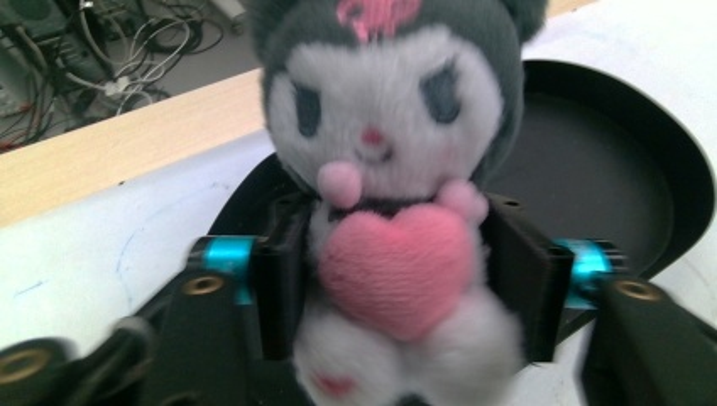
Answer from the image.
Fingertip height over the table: 9.5 centimeters
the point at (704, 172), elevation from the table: 2.7 centimeters
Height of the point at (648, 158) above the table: 0.0 centimeters
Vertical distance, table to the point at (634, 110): 1.9 centimeters
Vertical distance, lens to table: 19.6 centimeters
